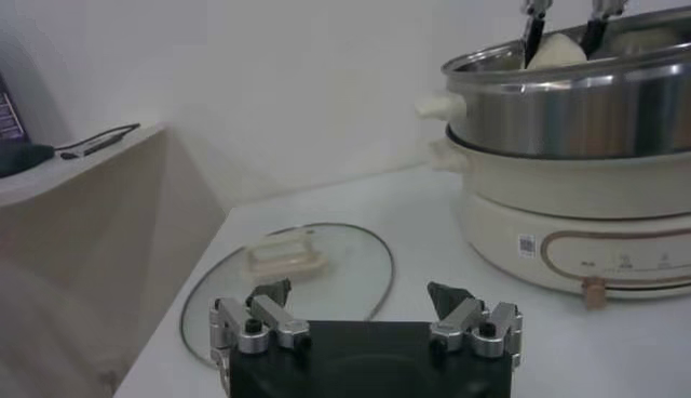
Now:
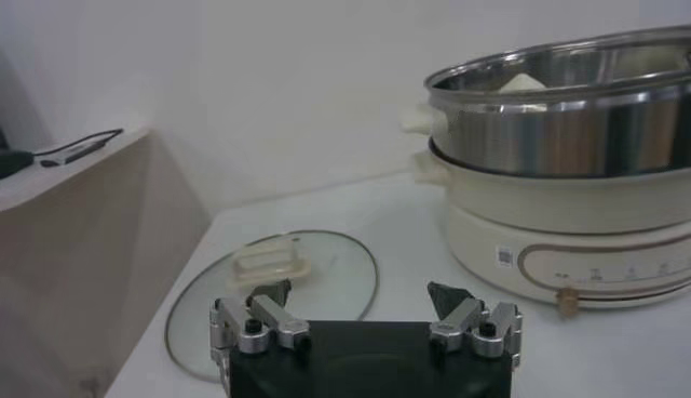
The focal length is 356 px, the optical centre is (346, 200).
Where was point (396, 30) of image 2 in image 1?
[411, 20]
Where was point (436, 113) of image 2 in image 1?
[454, 97]
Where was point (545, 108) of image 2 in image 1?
[570, 85]
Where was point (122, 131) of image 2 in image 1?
[139, 126]
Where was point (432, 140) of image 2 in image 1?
[449, 125]
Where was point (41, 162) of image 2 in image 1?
[61, 155]
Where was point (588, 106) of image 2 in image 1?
[616, 81]
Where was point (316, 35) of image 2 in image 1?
[330, 26]
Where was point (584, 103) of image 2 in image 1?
[612, 78]
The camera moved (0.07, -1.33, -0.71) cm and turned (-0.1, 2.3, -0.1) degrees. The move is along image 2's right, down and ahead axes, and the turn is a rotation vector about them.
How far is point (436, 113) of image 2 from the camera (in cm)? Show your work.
In image 1: (454, 97)
Lens distortion: small
Corrected for the turn = (454, 97) rotated by (0.1, -2.3, 0.1) degrees = (439, 98)
Parallax in y = 98 − 113 = -15 px
Pixels from centre = 98 − 200 = -102 px
Depth = (focal length × move down − pixels from centre × move ahead) / parallax = (356 × (-1.33) − (-102) × (-0.71)) / (-15) = (-473.48 − 72.42) / (-15) = -545.9 / (-15) = 36.4 cm
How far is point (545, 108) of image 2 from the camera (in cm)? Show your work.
In image 1: (570, 85)
Lens distortion: small
Corrected for the turn = (570, 85) rotated by (0.1, -2.3, 0.1) degrees = (551, 87)
Parallax in y = 87 − 108 = -21 px
Pixels from centre = 87 − 200 = -113 px
Depth = (focal length × move down − pixels from centre × move ahead) / parallax = (356 × (-1.33) − (-113) × (-0.71)) / (-21) = (-473.48 − 80.23) / (-21) = -553.71 / (-21) = 26.4 cm
